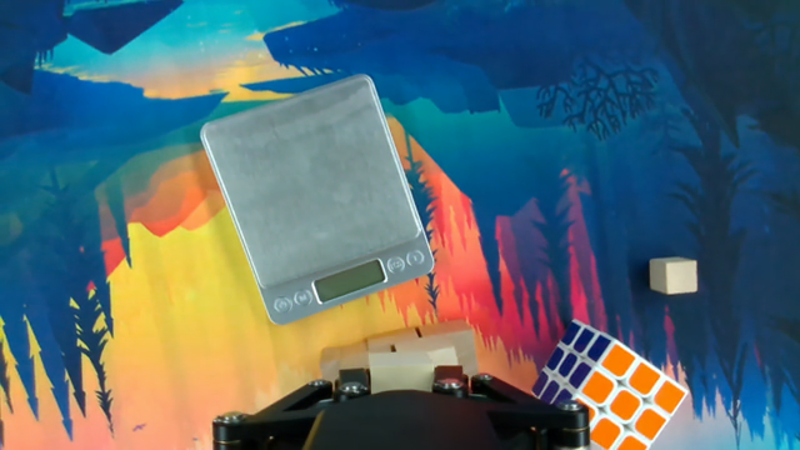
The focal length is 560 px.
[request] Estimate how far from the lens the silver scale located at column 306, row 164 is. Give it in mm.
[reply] 334 mm
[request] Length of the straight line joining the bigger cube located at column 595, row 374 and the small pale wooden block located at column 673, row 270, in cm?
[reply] 9.0 cm
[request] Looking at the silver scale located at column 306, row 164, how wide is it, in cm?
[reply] 10.4 cm
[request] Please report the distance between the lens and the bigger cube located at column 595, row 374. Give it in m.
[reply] 0.315 m
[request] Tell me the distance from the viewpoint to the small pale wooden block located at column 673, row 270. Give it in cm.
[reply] 35.2 cm
